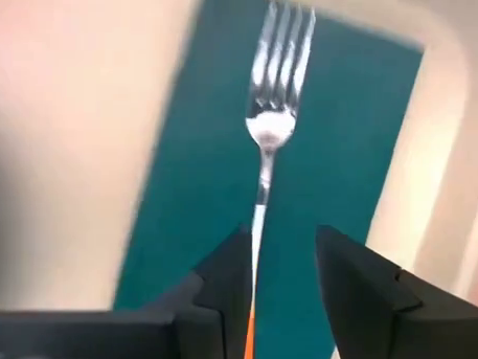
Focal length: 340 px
Turned upside down by a half turn, would the image show the green napkin at (334, 157) in its right half?
A: no
B: yes
A
If this photo were cut into a left photo and a right photo, which one, right or left, would the green napkin at (334, 157) mostly be missing from?
A: left
B: right
A
